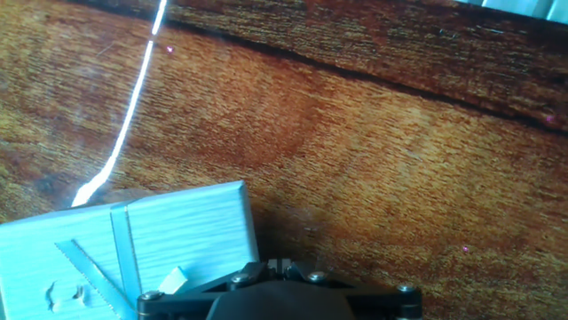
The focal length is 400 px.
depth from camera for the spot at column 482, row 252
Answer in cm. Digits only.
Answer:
26.5
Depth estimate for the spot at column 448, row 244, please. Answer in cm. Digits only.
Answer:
27.0
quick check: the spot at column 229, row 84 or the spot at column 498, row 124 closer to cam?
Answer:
spot at column 498, row 124
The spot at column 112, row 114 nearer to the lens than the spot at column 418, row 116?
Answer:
nope
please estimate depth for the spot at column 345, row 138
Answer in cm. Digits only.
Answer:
28.1
